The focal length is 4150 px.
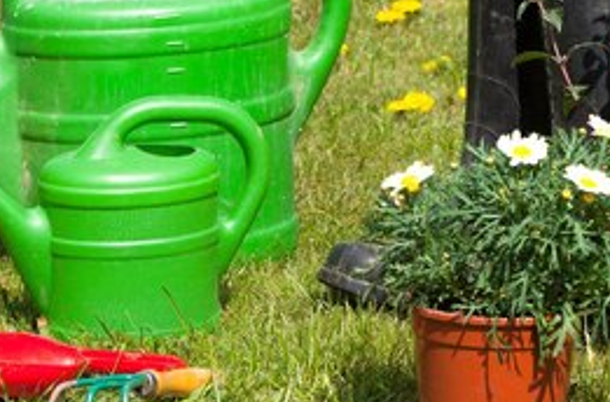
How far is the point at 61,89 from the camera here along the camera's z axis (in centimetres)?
744

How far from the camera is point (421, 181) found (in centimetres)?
599

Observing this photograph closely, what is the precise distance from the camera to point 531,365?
5.75m

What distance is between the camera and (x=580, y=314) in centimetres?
565

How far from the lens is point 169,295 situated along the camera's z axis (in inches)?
272

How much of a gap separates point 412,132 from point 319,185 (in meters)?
0.66

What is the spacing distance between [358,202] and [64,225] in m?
1.74

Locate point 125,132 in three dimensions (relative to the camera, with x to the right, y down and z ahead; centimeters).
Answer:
(-30, -12, 698)

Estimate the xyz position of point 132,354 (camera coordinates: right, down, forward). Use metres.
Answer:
(-0.27, 0.24, 6.39)

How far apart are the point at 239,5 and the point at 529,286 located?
1.97m

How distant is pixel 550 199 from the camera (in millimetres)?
5666

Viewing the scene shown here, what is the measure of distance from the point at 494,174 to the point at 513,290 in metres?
0.24

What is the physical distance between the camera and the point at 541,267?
5622 mm

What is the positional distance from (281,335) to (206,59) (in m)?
0.81

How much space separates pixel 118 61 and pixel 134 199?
0.64 m

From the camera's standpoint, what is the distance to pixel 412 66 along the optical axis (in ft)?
34.3

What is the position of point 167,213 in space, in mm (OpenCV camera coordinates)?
(-227, 21, 6836)

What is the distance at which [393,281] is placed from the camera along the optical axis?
586 cm
